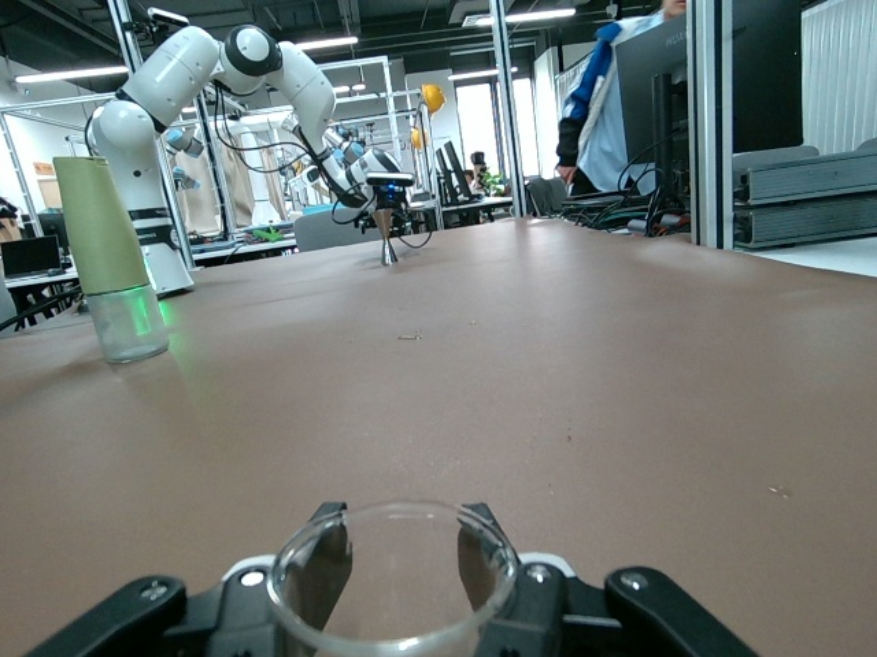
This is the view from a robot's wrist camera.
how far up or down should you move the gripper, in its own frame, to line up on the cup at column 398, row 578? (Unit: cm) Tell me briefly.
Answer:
3.9cm down relative to the gripper axis.
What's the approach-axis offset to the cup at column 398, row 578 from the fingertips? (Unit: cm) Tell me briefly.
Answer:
3.4cm forward.
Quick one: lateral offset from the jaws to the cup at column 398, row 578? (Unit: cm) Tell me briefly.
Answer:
It comes to 0.6cm to the left.
